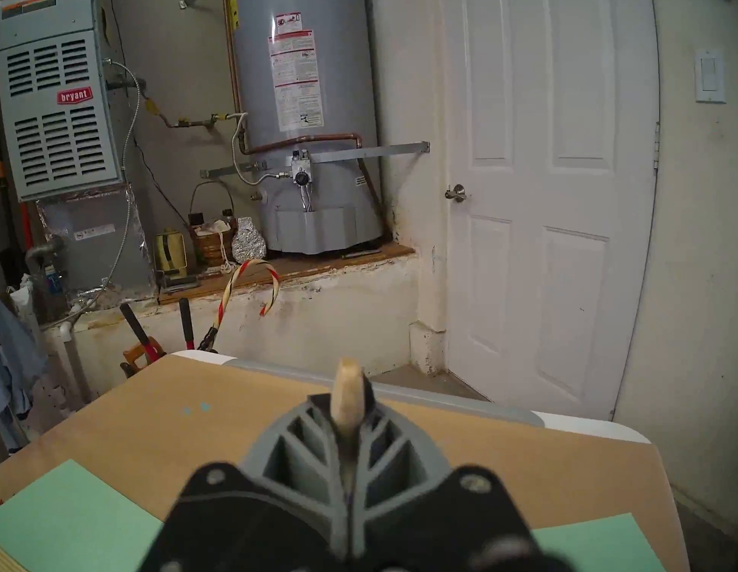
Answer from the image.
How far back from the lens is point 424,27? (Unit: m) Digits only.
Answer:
1.396
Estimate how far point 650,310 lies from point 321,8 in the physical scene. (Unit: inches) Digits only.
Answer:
61.6
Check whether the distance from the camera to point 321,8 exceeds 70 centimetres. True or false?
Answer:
True
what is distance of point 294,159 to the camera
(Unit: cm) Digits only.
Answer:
147.3
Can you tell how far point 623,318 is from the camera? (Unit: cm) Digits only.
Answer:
95.1
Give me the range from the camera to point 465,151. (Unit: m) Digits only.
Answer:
1.400
